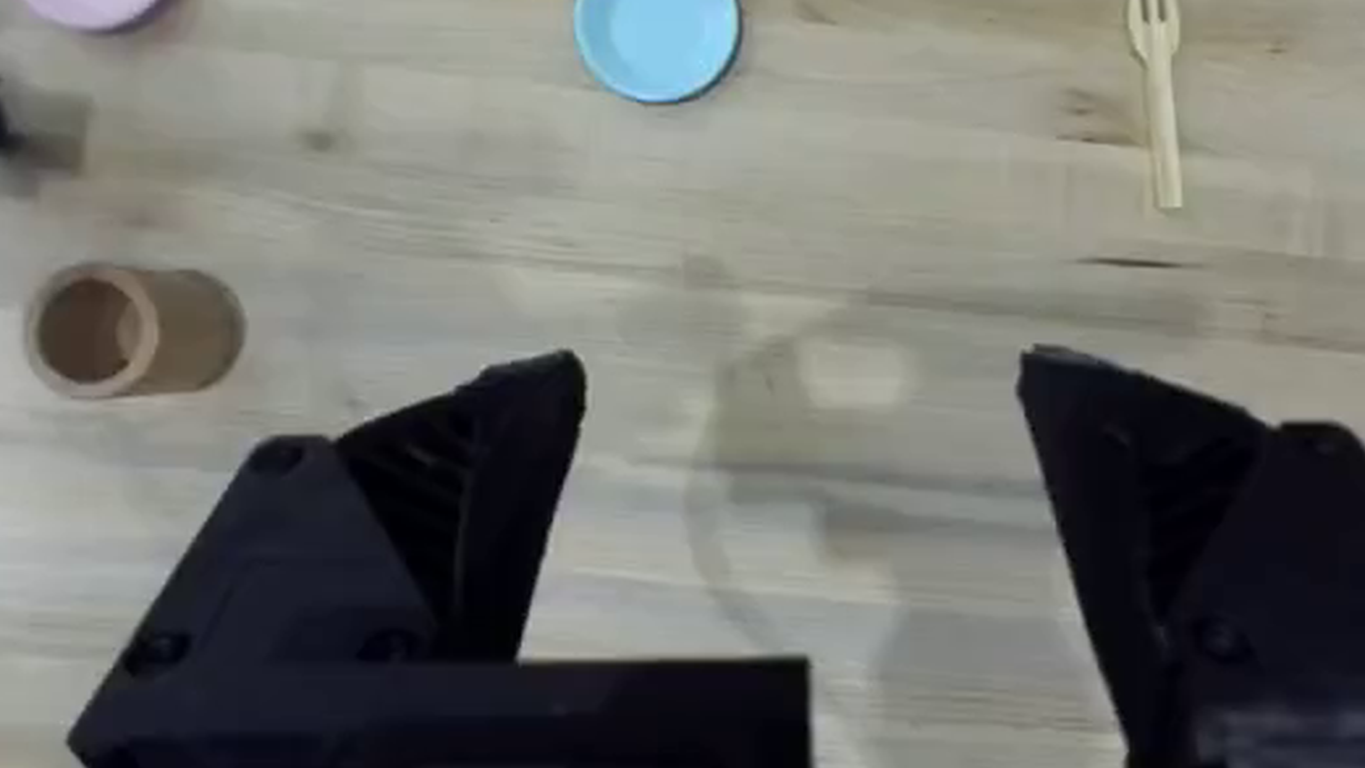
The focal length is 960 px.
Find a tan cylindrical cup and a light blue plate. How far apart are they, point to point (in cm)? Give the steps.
Tan cylindrical cup: at (134, 331), depth: about 44.3 cm
Light blue plate: at (658, 19), depth: about 47.1 cm
Difference across the image: about 28.3 cm
Depth difference = 47.1 - 44.3 = 2.8 cm
Straight-line distance = sqrt(difference across the image^2 + depth difference^2) = sqrt(28.3^2 + 2.8^2) = 28.4 cm
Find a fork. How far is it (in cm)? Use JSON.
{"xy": [1154, 3], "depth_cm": 48.1}
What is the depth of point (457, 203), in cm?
46.9
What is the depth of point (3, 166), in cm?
46.3
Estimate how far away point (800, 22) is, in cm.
47.8
